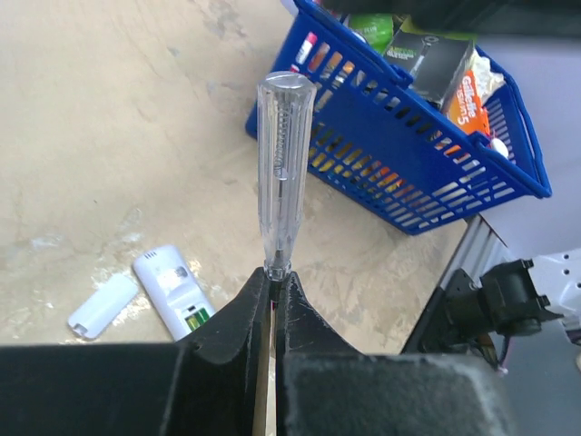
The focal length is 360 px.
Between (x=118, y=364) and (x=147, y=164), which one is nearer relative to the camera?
(x=118, y=364)

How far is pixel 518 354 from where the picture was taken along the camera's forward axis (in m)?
0.595

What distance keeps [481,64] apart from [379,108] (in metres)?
0.236

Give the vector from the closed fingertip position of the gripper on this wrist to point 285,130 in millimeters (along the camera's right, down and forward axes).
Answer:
(5, -49, -52)

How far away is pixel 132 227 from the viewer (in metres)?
0.356

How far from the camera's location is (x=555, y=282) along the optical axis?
403mm

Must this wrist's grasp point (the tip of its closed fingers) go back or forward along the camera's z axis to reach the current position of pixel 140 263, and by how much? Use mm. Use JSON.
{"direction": "forward", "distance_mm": 181}

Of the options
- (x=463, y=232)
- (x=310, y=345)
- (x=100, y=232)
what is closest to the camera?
(x=310, y=345)

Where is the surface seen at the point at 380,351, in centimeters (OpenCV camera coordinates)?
(10.8, 16.8, 45.1)

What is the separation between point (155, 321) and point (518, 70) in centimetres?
67.1

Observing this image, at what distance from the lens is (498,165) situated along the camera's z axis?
417 mm

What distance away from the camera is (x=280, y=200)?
110 millimetres

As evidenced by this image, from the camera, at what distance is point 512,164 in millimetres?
412

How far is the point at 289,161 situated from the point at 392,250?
48.2cm

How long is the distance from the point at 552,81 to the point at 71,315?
738 millimetres

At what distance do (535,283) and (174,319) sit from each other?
408 millimetres

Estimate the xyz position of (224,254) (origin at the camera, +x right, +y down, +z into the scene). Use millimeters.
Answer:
(-80, 38, 398)

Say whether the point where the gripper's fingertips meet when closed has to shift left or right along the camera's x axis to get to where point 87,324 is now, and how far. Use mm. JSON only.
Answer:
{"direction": "left", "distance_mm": 164}

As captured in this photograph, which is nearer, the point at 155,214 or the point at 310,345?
the point at 310,345

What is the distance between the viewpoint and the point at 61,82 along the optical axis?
0.388 m

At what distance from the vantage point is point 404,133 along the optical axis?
425mm

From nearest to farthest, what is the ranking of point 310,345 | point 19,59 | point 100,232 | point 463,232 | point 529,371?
point 310,345
point 100,232
point 19,59
point 529,371
point 463,232

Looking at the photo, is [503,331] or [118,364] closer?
[118,364]

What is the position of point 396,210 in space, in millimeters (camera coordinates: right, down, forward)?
(154, -16, 546)

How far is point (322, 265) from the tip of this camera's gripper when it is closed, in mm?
322

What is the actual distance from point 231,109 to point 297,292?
44.5 cm

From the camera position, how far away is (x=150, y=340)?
1.042 ft
